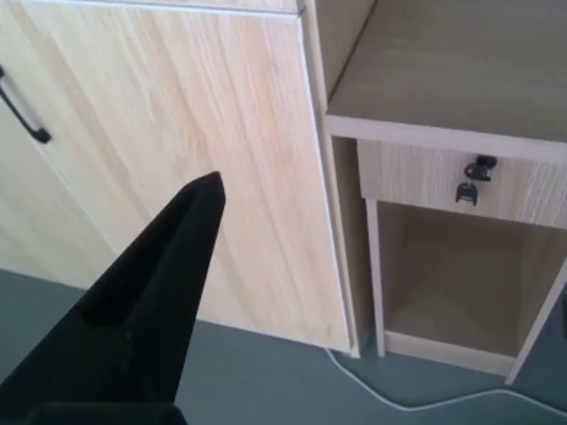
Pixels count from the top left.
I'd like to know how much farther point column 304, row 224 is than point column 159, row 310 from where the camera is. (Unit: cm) about 55.8cm
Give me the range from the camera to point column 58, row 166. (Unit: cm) about 74.5cm
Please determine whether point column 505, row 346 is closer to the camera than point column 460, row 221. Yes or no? yes
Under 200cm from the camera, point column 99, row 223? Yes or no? yes
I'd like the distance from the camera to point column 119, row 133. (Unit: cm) about 63.3cm
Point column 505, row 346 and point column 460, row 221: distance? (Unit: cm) about 28.7cm
